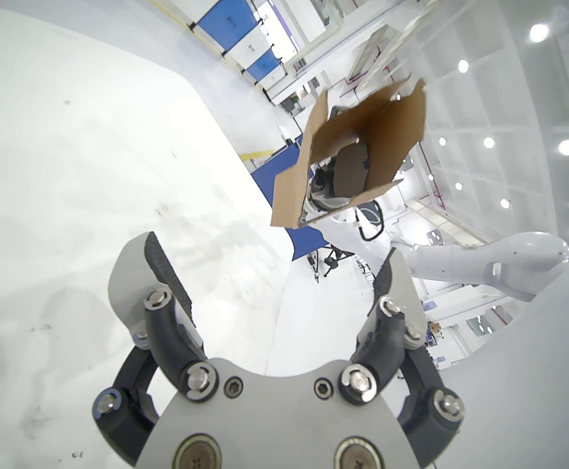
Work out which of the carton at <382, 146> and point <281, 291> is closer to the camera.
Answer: carton at <382, 146>
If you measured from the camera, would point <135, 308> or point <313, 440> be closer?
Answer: point <313, 440>
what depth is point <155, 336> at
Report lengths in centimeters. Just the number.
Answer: 6.8
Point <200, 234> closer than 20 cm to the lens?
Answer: no
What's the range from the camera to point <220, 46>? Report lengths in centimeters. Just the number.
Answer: 390.9
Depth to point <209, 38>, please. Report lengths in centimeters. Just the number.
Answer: 363.2
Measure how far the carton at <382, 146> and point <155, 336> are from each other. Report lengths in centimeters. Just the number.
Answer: 20.1
